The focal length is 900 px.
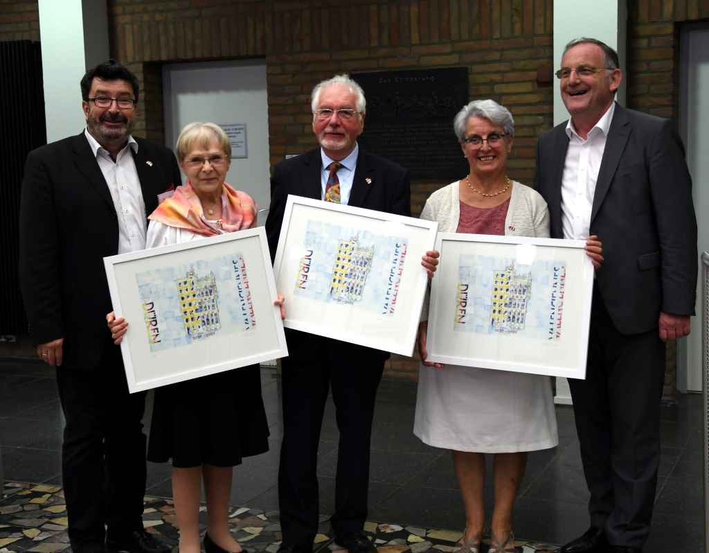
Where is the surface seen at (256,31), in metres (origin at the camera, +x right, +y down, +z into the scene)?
(-0.86, -2.15, 7.93)

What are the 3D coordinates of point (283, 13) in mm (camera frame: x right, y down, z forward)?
(-614, -2273, 7816)

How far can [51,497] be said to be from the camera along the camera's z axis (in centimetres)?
514

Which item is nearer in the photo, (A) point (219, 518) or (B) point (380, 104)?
(A) point (219, 518)

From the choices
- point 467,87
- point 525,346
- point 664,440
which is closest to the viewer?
point 525,346

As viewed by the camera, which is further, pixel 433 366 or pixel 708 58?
pixel 708 58

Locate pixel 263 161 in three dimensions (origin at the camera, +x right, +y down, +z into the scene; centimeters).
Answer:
(-84, -106, 837)

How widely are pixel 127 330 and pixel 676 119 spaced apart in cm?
474

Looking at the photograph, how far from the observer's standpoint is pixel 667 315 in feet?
12.9

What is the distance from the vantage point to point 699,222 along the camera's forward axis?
7.09 meters

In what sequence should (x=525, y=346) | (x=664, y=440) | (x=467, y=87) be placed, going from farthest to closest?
(x=467, y=87), (x=664, y=440), (x=525, y=346)

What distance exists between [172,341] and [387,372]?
14.1 feet

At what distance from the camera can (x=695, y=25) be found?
22.1ft

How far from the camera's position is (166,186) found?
14.0 ft

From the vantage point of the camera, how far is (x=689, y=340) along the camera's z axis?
708 cm

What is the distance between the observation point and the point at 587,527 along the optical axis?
179 inches

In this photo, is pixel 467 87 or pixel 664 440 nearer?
pixel 664 440

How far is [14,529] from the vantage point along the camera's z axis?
4633mm

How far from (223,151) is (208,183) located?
0.16 m

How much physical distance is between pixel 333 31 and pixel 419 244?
4.33 m

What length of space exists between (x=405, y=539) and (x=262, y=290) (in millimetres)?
1494

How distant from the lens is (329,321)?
3.90 m

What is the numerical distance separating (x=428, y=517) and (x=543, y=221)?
1715 mm
